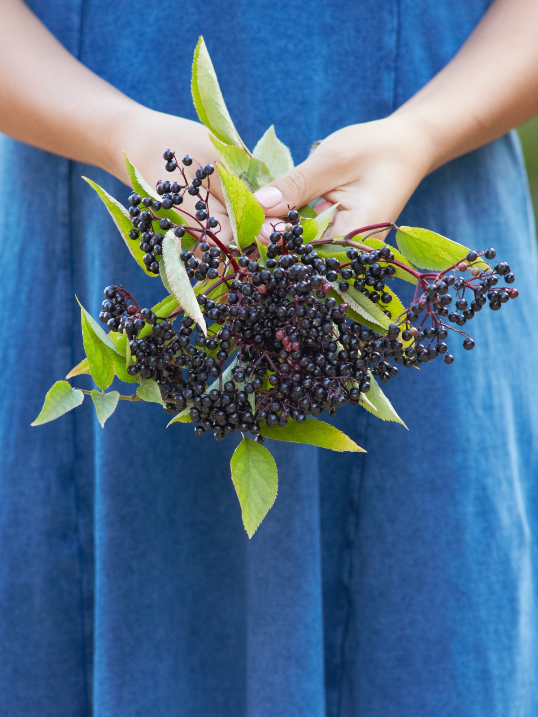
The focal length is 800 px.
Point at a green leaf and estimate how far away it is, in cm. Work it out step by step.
Position in the image: (211, 98)
Opposite edges: (198, 41), (227, 143)
Size in the image = sqrt((227 - 198)^2 + (143 - 41)^2) = 106 px
Actual size: about 7.3 cm
Depth = focal length * actual size / size in the image = 800 * 7.3 / 106 = 55.1 cm
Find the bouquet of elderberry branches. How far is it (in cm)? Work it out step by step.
Position in the image: (265, 307)
Opposite edges: (82, 307), (513, 296)
Size in the image = sqrt((513 - 82)^2 + (307 - 296)^2) = 431 px
Actual size: about 26.1 cm
Depth = focal length * actual size / size in the image = 800 * 26.1 / 431 = 48.4 cm
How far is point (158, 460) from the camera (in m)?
0.663
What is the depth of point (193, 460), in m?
0.671
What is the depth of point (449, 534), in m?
0.651
